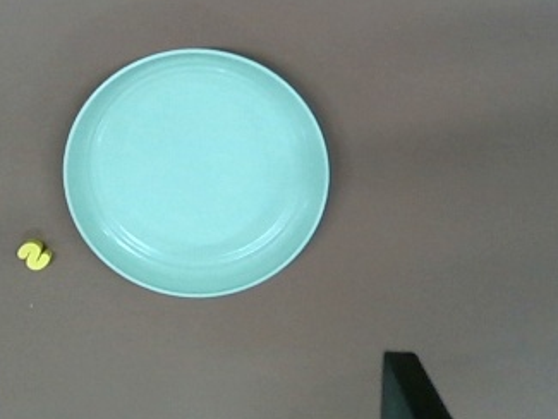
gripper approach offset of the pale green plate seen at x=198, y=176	35.6 cm
